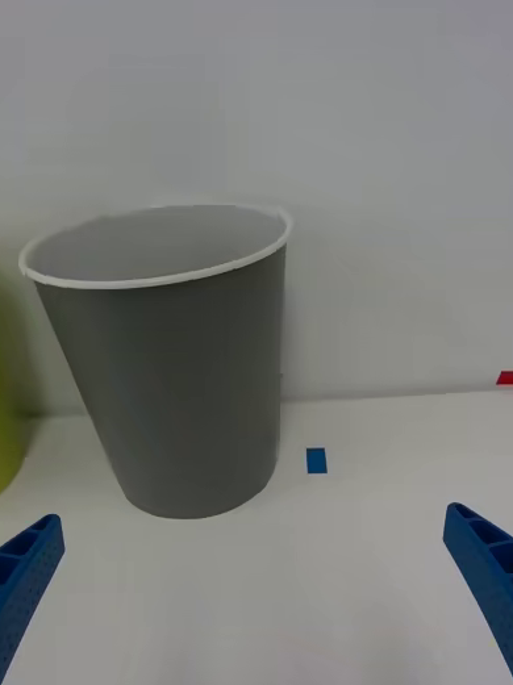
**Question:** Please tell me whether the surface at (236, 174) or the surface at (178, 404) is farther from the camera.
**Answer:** The surface at (236, 174).

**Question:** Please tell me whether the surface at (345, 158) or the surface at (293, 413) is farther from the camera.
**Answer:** The surface at (293, 413).

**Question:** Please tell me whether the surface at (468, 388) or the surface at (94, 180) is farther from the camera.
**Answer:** The surface at (468, 388).

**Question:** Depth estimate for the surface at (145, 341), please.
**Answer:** Around 33.4 centimeters.

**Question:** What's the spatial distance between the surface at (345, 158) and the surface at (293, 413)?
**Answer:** Around 26.3 centimeters.

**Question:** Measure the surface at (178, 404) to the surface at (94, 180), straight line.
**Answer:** Around 23.4 centimeters.

